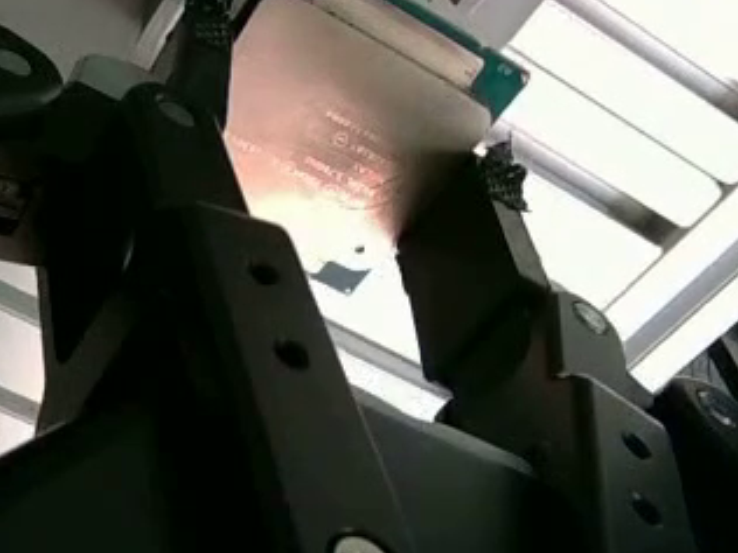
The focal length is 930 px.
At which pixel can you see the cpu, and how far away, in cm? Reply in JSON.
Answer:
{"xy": [344, 143], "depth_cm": 14.6}

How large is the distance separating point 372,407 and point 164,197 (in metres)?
0.029

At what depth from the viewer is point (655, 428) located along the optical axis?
103mm

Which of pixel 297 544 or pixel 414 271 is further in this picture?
pixel 414 271

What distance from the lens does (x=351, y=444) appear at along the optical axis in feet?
0.244

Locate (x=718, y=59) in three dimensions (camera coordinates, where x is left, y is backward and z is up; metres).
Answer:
(-0.085, -0.233, 0.054)

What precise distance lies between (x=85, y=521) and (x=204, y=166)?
4.5 cm

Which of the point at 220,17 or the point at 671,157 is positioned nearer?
the point at 220,17

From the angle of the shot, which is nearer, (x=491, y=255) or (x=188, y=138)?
(x=188, y=138)

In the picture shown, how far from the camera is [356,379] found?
29.5cm

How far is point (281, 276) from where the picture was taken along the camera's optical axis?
87 mm

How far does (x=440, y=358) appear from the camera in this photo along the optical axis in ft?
0.454

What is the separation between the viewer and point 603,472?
0.295 ft

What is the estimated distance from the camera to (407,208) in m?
0.155

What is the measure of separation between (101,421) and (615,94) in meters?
0.192

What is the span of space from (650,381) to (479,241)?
0.178 metres

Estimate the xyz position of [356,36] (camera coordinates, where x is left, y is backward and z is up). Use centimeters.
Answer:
(0.2, -13.5, 3.5)

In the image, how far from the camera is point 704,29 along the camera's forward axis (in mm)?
228
